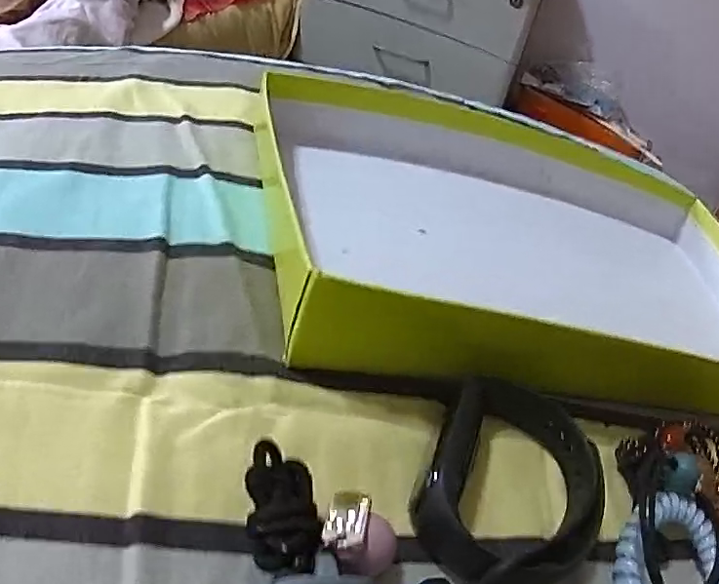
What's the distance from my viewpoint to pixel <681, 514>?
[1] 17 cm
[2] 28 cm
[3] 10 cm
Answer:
[1] 17 cm
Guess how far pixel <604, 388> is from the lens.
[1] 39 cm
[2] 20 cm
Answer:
[2] 20 cm
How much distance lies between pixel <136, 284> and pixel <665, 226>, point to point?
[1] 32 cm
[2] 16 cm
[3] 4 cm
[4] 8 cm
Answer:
[1] 32 cm
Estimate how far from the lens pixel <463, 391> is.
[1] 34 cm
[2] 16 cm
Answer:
[2] 16 cm
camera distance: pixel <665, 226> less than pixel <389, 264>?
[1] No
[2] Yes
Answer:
[1] No
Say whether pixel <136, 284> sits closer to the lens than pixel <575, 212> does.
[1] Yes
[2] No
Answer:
[1] Yes
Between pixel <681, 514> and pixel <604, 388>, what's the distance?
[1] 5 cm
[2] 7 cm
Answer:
[1] 5 cm
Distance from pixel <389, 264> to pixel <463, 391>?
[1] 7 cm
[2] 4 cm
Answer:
[1] 7 cm
